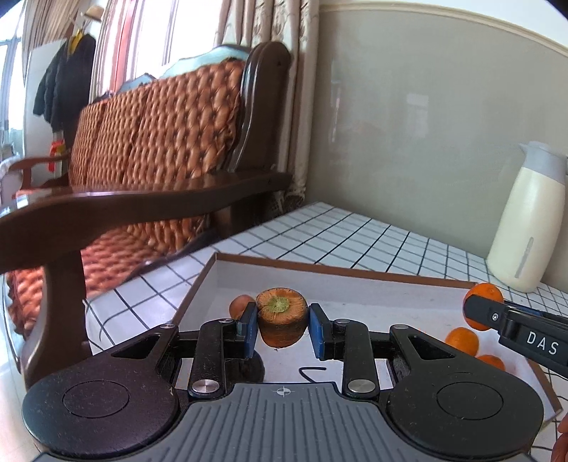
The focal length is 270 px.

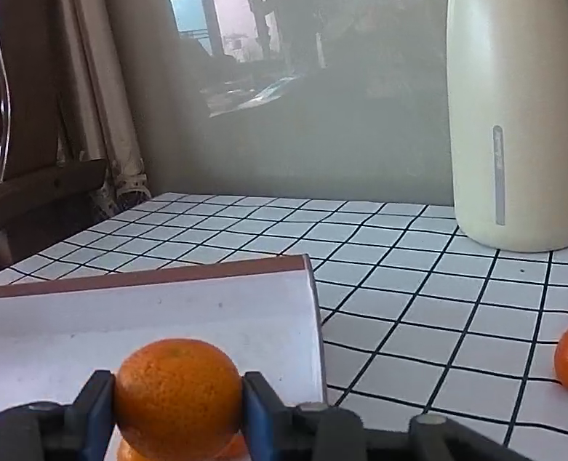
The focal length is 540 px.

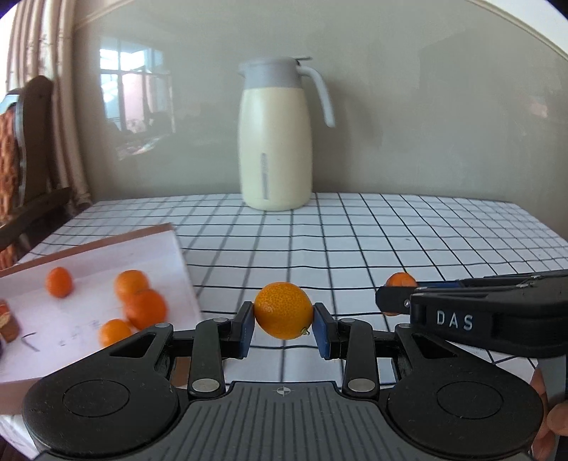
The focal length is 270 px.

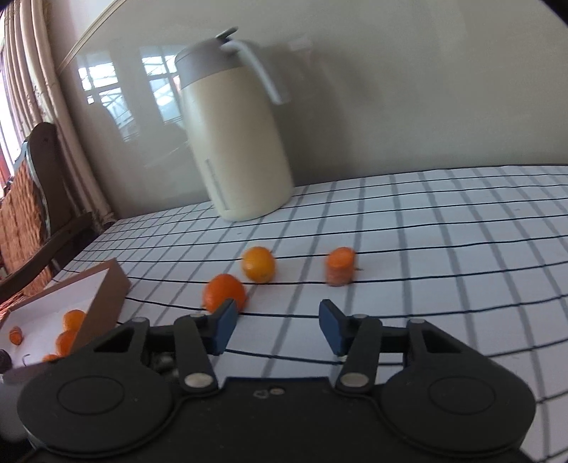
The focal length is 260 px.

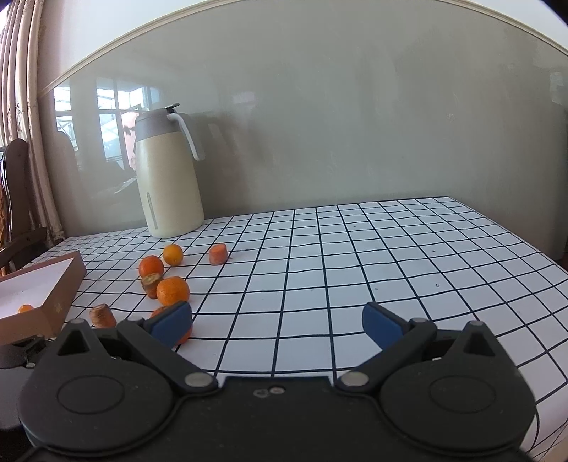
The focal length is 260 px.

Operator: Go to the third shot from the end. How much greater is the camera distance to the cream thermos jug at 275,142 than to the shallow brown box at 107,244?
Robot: 4.6 inches
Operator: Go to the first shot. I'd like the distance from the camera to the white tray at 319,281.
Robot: 11.2 inches
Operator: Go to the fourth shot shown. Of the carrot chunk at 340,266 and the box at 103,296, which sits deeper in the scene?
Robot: the box
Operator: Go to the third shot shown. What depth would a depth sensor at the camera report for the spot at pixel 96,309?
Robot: 9.3 inches
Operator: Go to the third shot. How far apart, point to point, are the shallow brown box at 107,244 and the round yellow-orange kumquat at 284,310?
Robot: 10.9 inches
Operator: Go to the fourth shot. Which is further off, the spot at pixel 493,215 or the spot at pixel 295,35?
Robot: the spot at pixel 295,35
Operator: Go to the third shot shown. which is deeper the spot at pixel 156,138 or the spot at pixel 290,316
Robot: the spot at pixel 156,138
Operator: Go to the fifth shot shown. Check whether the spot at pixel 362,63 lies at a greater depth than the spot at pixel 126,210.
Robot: no
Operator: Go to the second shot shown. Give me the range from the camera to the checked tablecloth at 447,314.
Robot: 14.0 inches
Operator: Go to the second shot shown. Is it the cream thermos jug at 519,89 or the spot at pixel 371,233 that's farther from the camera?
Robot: the spot at pixel 371,233
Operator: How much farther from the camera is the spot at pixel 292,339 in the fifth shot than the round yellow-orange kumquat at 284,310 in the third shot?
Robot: 3.4 inches
